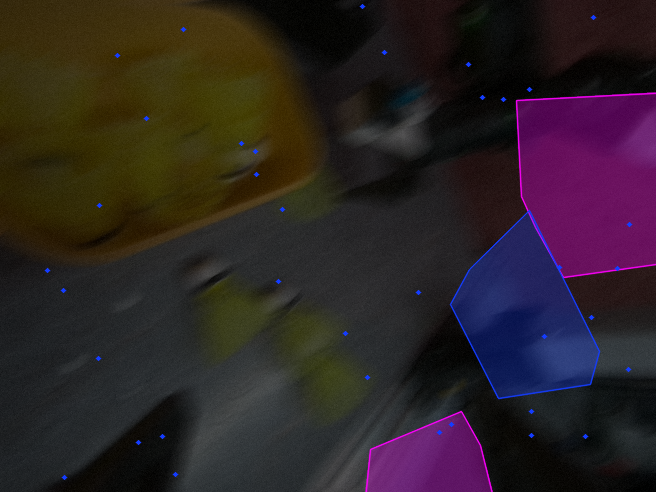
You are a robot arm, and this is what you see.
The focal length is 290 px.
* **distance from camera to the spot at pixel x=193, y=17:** 247mm.
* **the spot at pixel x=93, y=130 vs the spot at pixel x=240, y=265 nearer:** The spot at pixel x=93, y=130.
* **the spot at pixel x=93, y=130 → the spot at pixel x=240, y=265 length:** 155mm.
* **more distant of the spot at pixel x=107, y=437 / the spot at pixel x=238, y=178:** The spot at pixel x=238, y=178.
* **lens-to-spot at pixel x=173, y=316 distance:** 255mm.
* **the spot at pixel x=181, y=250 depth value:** 268mm.
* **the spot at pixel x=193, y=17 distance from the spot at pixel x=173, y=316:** 240mm.
